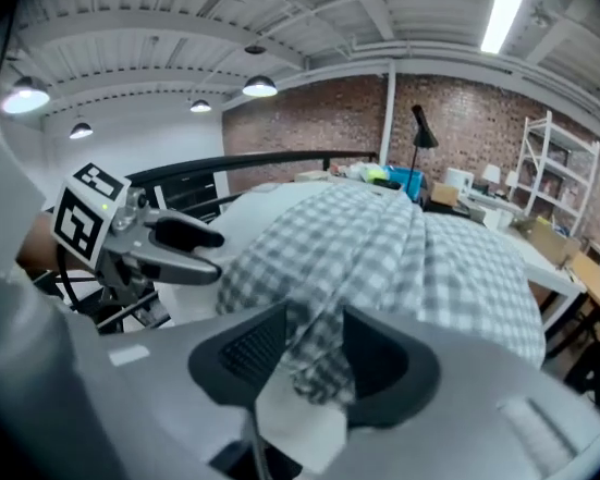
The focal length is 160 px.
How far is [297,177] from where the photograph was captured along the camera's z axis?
41.10 inches

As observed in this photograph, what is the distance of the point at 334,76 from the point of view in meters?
2.189

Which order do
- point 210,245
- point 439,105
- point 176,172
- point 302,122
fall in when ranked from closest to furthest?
point 210,245
point 176,172
point 439,105
point 302,122

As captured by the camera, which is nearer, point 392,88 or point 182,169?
point 182,169

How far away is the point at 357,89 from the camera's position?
211.3 cm

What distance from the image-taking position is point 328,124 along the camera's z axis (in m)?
2.775

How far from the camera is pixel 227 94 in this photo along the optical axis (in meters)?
4.345

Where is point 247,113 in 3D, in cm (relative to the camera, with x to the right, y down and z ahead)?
(-164.9, -376.7, 408.6)

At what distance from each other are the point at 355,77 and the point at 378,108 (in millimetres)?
749

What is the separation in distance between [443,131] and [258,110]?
14.532 feet

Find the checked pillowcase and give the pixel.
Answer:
(317, 376)

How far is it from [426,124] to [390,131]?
6.914 ft

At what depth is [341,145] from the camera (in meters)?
2.799

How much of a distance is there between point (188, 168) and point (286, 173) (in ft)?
12.037

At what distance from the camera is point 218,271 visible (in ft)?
0.545

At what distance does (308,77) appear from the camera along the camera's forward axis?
8.132 ft

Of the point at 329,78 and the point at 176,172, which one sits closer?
the point at 176,172

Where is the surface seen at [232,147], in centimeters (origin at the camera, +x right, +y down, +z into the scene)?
(-248.5, -328.5, 522.7)
